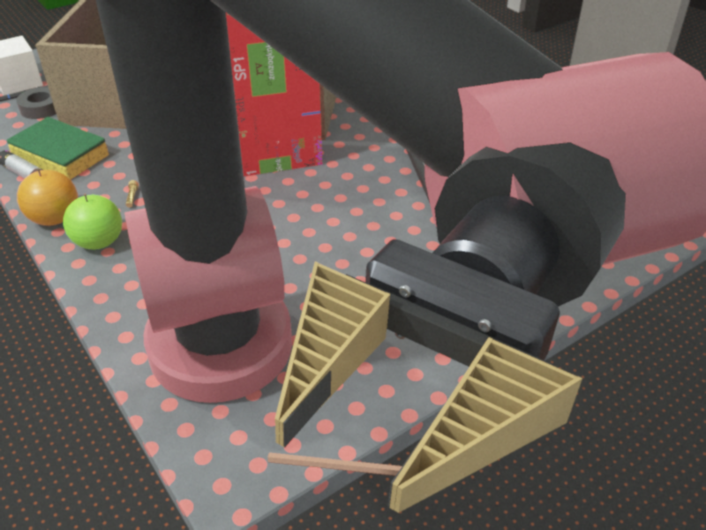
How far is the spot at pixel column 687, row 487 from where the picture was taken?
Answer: 1630mm.
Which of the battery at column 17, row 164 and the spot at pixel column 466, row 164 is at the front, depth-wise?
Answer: The spot at pixel column 466, row 164.
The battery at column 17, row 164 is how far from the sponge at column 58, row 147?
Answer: 55mm.
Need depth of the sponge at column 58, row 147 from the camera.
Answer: 944mm.
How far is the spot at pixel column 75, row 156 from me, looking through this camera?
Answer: 928mm.
